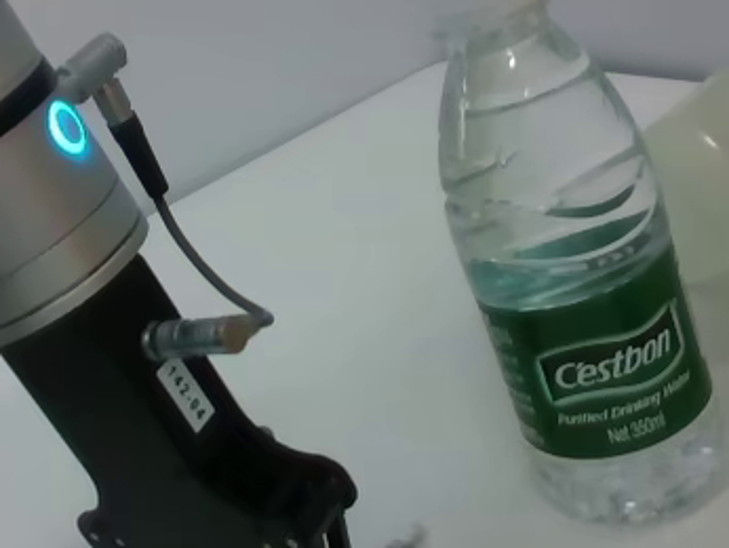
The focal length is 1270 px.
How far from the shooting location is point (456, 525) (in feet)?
1.391

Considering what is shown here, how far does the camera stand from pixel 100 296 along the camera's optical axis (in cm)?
29.3

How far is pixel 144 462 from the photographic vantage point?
1.026ft

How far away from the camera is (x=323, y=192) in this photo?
0.768 meters

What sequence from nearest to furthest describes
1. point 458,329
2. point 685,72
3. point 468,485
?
1. point 468,485
2. point 458,329
3. point 685,72

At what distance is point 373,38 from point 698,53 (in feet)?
0.869

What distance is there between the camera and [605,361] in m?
0.363

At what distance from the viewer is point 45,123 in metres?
0.282

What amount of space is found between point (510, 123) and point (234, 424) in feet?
0.356

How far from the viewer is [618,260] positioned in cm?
35.3

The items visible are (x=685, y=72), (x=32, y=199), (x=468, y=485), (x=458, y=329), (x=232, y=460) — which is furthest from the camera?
(x=685, y=72)

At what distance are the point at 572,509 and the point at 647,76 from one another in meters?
0.403

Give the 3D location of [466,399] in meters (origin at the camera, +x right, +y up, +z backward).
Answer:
(0.039, -0.049, -0.495)

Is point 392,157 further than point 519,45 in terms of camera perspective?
Yes

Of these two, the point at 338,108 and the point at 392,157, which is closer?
the point at 392,157

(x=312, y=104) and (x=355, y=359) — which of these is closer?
(x=355, y=359)

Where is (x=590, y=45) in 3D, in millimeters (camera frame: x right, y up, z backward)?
(134, 135, -782)

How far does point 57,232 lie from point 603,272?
0.151 m

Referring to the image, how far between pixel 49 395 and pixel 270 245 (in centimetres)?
41.6

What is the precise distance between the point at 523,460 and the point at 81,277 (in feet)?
0.681

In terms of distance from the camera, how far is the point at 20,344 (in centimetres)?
29.7

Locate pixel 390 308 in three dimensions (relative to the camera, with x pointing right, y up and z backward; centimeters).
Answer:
(1.2, -1.6, -59.2)

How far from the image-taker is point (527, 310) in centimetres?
36.1
